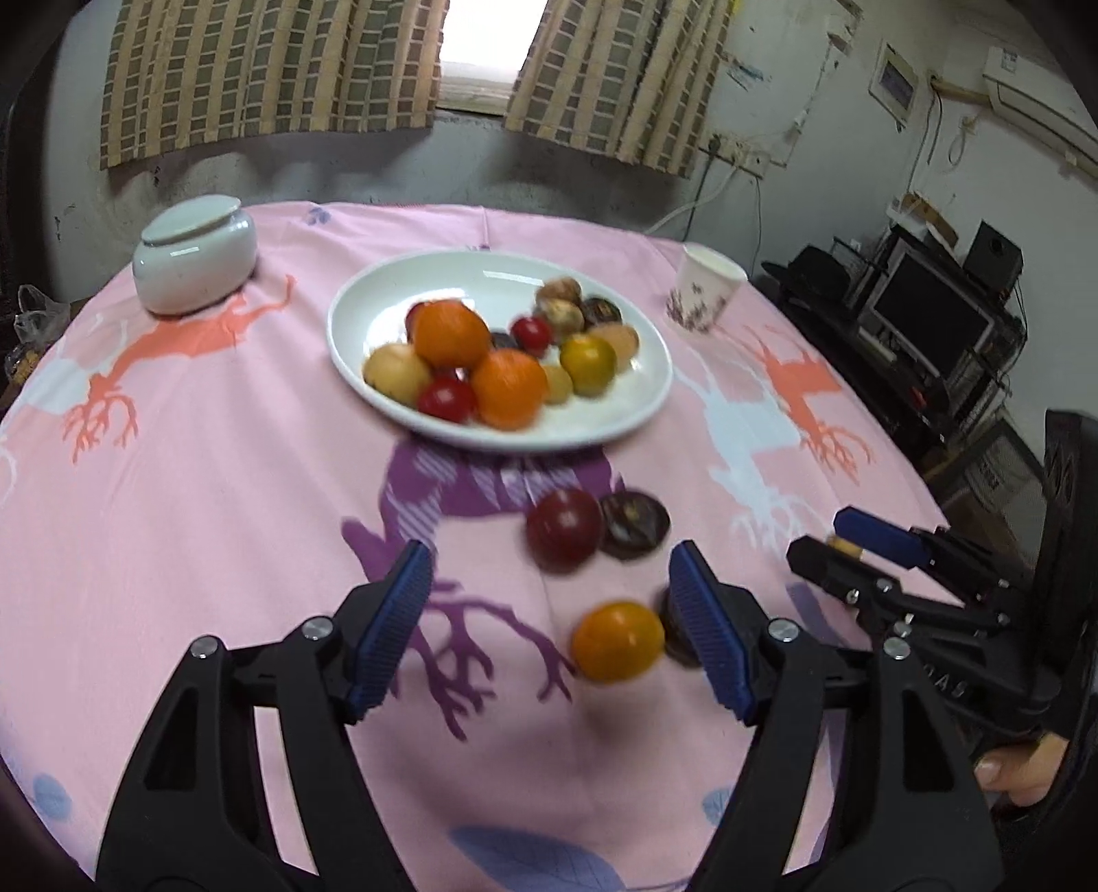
Input: bigger irl: the yellow-orange tomato at pixel (618, 642) or the paper cup at pixel (704, 289)?
Options: the paper cup | the yellow-orange tomato
Output: the paper cup
Input: To bring the paper cup at pixel (704, 289) to the white plate at pixel (481, 275), should the robot move it toward the left or the right side of the image?
Options: left | right
Output: left
Input: Where is the paper cup at pixel (704, 289) vertically in the frame compared to the dark brown fruit at pixel (635, 525), up or down?
Options: down | up
Output: up
Input: To head to the yellow-orange tomato at pixel (618, 642), should the paper cup at pixel (704, 289) move down or up in the image?
Options: down | up
Output: down
Input: To get the dark brown fruit at pixel (635, 525) over to the white plate at pixel (481, 275), would it have to move closer to the camera or farther from the camera?
Options: farther | closer
Output: farther
Input: Is the white plate at pixel (481, 275) positioned nearer to the camera than the dark red fruit at pixel (565, 529), or farther away from it? Answer with closer or farther.
Options: closer | farther
Output: farther
